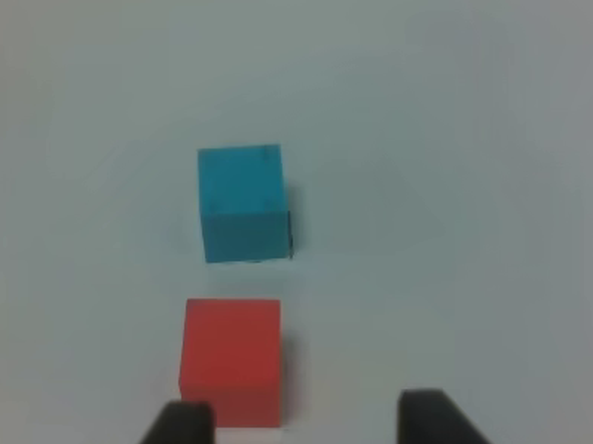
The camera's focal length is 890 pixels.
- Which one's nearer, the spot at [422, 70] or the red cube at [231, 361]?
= red cube at [231, 361]
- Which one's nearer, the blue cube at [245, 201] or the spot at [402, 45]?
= blue cube at [245, 201]
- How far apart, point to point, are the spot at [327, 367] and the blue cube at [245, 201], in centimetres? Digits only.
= 8
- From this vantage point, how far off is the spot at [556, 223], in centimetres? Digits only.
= 46
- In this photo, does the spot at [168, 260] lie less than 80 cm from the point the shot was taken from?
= yep
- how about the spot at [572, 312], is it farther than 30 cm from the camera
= yep
